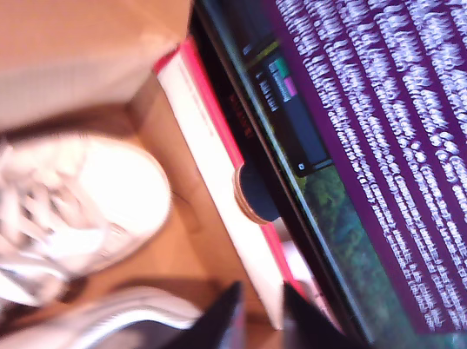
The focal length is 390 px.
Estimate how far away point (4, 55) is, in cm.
18.2
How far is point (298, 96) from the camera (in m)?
0.23
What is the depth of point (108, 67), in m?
0.23
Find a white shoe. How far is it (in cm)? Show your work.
Location: (69, 201)
Endpoints: (51, 135), (75, 277)
Size in the image = sqrt((75 - 51)^2 + (277 - 135)^2) = 144 px
Physical size ≈ 9.4 cm
Depth = focal length * physical size / size in the image = 390 * 9.4 / 144 = 25.5 cm
